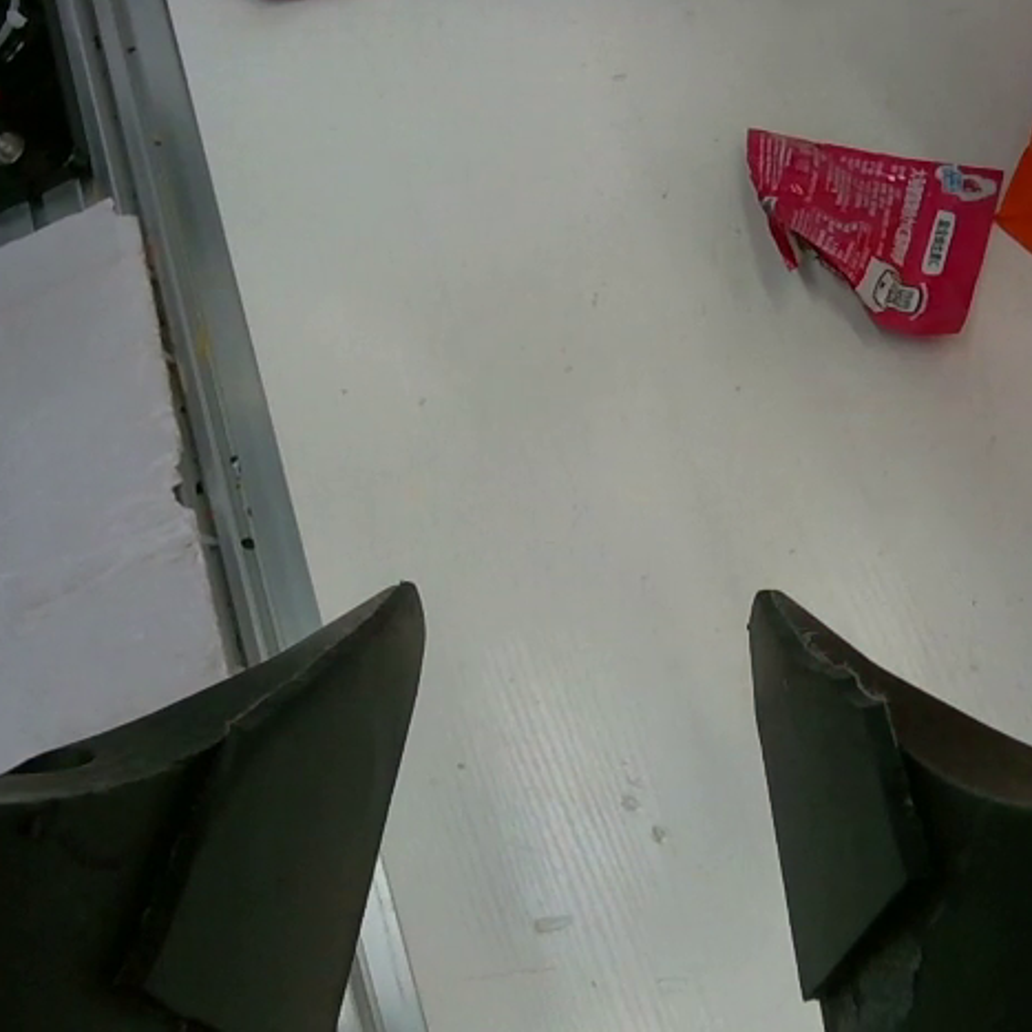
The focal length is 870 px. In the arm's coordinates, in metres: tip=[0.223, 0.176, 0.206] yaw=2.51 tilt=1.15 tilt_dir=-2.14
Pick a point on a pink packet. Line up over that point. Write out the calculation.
Pink packet: at (893, 224)
Spot straight below the gripper: (677, 685)
Gap right in the image ~ 0.092 m
Gap up in the image ~ 0.181 m
Image right, in the arm's axes = (cos(yaw), sin(yaw)) = (cos(2.51), sin(2.51)) = (-0.807, 0.590)
Image up, in the arm's axes = (-sin(yaw), cos(yaw)) = (-0.590, -0.807)
Move = gap right * image right + gap up * image up = 0.092 * (-0.807, 0.590) + 0.181 * (-0.590, -0.807) = (-0.181, -0.092) m
Target = tip + move = (0.223, 0.176) + (-0.181, -0.092) = (0.042, 0.084) m
Distance to move = sqrt((-0.181)**2 + (-0.092)**2) = 0.203 m
Lined up before the move (within 0.02 m)? 0.203 >= 0.02, so no
